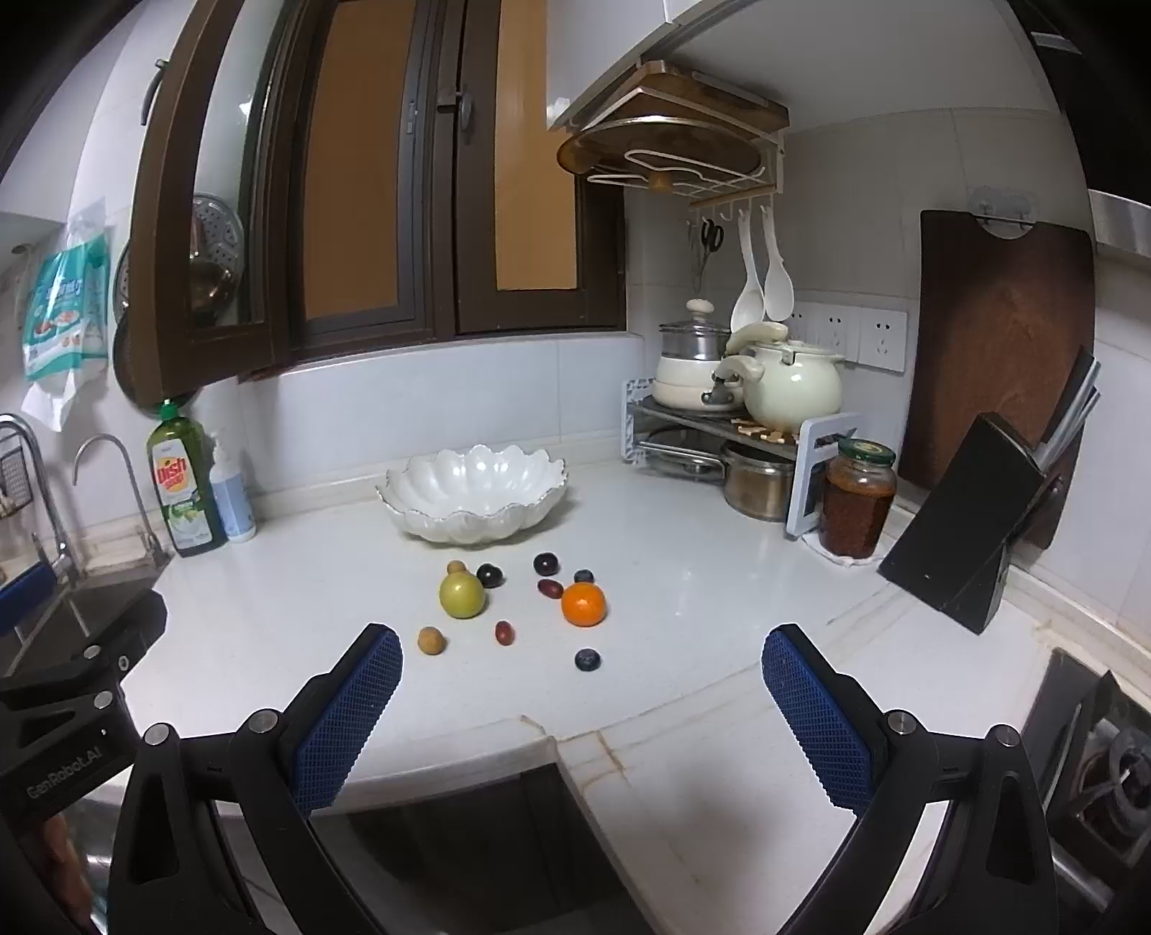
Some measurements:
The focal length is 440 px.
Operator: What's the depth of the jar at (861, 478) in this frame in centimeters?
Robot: 47.4 cm
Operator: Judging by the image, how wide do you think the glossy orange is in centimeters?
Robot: 4.3 cm
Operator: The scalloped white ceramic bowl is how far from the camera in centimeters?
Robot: 71.8 cm
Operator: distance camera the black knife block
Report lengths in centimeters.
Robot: 36.9 cm
